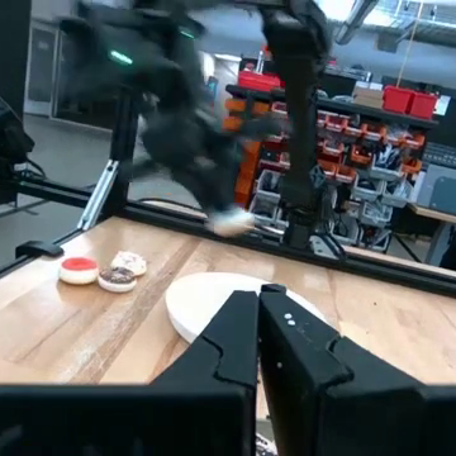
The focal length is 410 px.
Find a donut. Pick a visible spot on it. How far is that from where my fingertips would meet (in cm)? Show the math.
Where the fingertips would meet: pixel (256, 300), depth ≈ 10.9 cm
Donut: pixel (80, 267), depth ≈ 52.1 cm
Ahead = object depth − fingertip depth = 52.1 − 10.9 = 41.2 cm
Right of the fingertips ≈ -18.3 cm
Down from the fingertips ≈ 2.9 cm
Total distance = √(ahead² + right² + down²) = √(41.2² + (-18.3)² + 2.9²) = 45.2 cm
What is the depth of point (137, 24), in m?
0.36
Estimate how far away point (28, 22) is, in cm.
273.3
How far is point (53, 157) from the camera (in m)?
3.52
